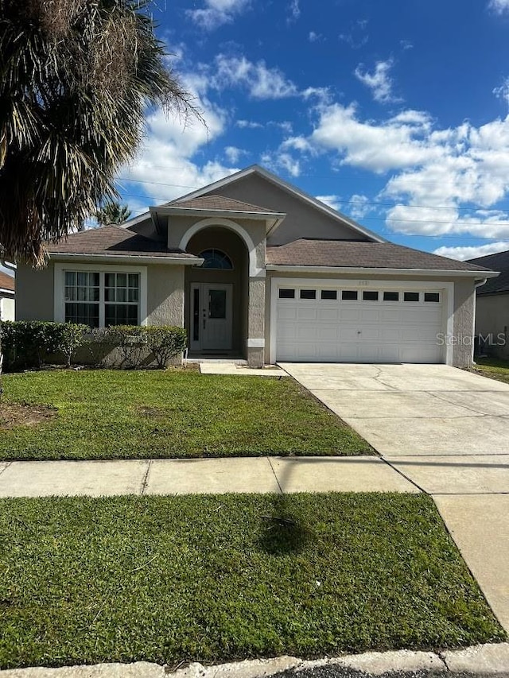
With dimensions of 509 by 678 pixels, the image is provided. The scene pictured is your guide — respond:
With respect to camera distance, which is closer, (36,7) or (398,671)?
(398,671)

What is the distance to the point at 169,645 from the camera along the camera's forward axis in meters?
2.38

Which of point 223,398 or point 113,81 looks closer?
point 113,81

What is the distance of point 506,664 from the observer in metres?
2.39

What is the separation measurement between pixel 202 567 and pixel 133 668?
33.1 inches

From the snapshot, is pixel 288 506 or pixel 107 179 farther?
pixel 107 179

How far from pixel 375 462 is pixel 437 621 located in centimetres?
264

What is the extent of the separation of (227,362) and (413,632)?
10903 millimetres

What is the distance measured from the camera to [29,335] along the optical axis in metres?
11.2

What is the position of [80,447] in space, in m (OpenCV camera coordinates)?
(-2.19, 1.36, 5.43)

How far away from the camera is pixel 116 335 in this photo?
11.9m

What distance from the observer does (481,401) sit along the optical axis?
29.3 ft

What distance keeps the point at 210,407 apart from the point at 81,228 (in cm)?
402

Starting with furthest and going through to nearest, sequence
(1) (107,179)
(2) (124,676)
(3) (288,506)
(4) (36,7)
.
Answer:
(1) (107,179), (4) (36,7), (3) (288,506), (2) (124,676)

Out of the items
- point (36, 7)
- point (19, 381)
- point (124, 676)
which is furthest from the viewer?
point (19, 381)

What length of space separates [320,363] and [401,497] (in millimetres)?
9608

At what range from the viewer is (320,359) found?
1409cm

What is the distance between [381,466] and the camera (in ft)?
16.9

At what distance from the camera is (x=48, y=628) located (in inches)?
96.7

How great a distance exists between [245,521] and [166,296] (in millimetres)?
9531

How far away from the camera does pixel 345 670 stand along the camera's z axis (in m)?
2.30

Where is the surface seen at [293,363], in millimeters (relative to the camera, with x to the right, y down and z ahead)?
(1227, 784, 13719)

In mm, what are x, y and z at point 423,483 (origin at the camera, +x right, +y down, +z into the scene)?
(1818, 1557, 4641)
